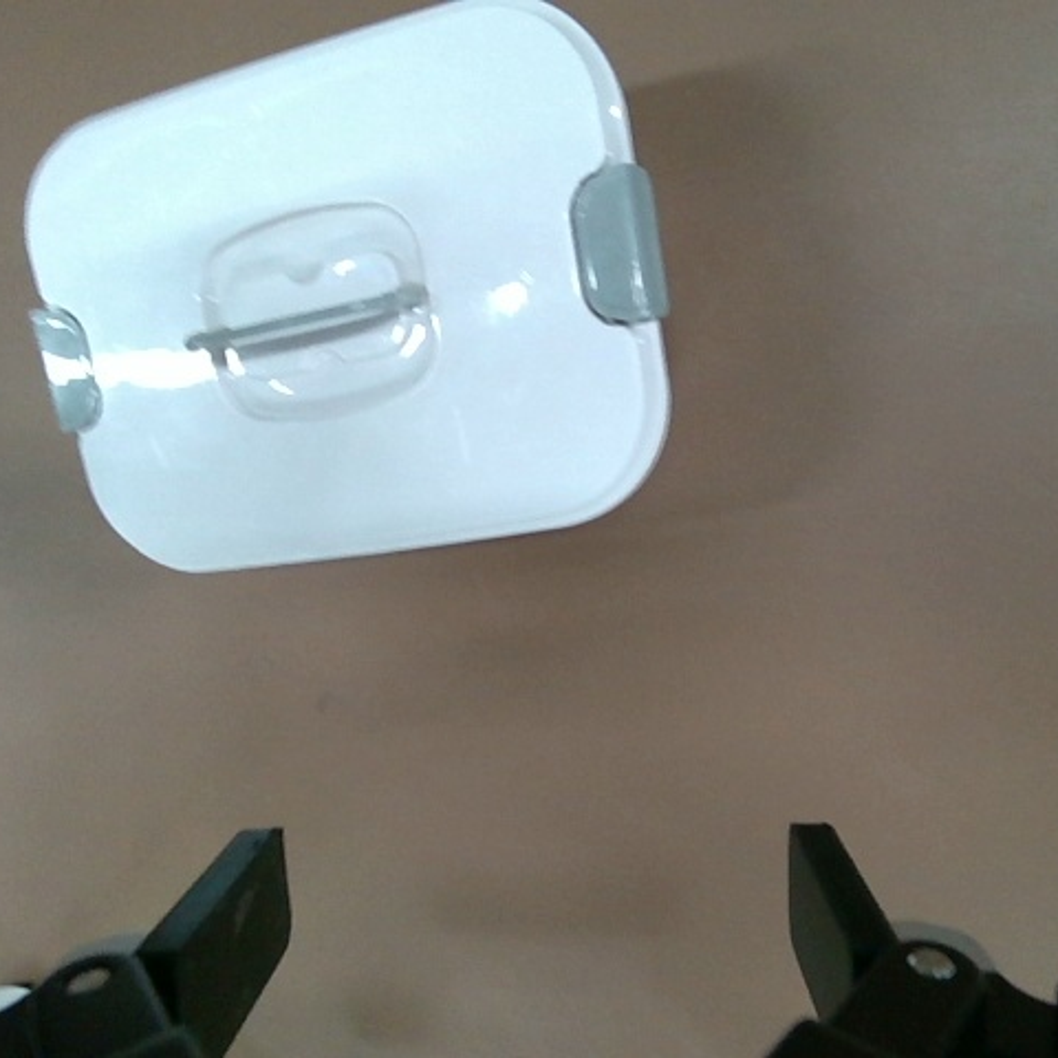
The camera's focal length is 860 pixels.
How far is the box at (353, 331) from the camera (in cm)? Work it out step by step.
True size ≈ 24.1 cm
Opposite edges: (311, 45), (386, 551)
Apparent size = √((386 - 311)² + (551 - 45)²) = 512 px
Depth = focal length · true size / apparent size = 860 · 24.1 / 512 = 40.5 cm
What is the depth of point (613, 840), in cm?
60.2
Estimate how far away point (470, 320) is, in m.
0.397
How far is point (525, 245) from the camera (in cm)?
38.2
